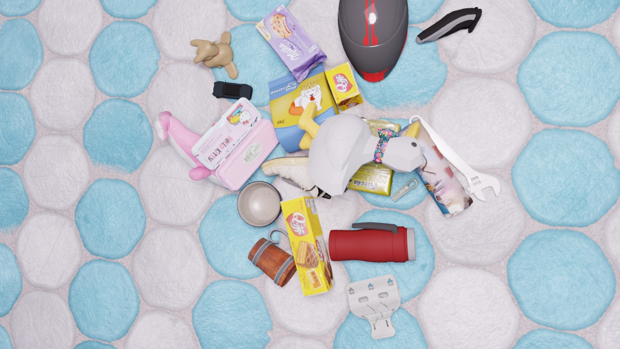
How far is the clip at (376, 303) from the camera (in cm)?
107.2
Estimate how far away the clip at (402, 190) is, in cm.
107.6
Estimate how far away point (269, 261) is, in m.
1.08
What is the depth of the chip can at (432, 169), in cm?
102.4
